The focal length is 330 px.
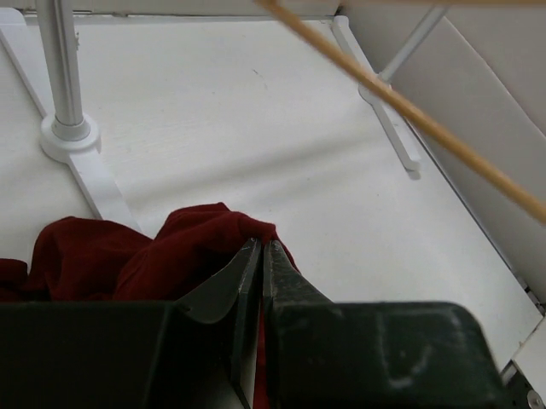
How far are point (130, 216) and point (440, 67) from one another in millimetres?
607

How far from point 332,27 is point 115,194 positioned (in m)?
0.569

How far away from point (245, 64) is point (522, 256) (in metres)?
0.598

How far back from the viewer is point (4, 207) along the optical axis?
326 mm

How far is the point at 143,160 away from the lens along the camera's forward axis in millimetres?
405

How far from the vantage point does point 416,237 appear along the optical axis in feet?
1.723

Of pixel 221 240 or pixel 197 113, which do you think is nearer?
pixel 221 240

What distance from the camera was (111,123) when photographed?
1.343 ft

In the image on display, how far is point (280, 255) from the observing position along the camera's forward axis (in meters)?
0.120

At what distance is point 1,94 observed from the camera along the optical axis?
37.3 centimetres

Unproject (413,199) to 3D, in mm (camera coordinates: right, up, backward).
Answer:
(232, 16, -560)

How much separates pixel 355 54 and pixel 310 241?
16.42 inches

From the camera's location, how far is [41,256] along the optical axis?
0.302m

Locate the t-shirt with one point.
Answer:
(153, 256)

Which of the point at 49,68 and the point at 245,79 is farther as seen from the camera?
the point at 245,79

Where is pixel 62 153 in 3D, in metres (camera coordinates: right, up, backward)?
(-0.226, 0.059, -0.351)

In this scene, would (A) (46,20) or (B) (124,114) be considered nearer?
(A) (46,20)

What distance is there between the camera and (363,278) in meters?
0.454
